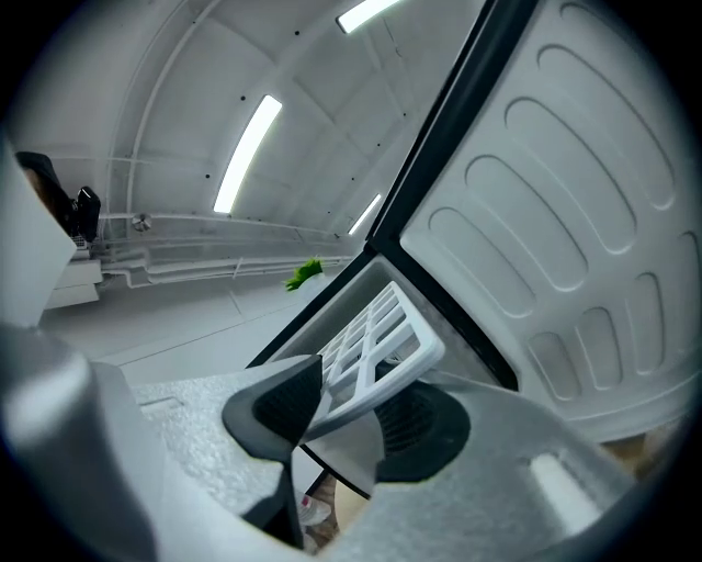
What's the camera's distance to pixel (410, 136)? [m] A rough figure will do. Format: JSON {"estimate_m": 3.53}
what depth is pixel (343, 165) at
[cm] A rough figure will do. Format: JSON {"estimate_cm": 351}
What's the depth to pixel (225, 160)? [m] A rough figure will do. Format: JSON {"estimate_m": 1.68}
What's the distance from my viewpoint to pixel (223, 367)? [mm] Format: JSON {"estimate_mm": 1537}
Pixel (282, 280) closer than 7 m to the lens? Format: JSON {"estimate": true}
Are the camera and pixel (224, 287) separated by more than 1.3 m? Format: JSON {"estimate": true}
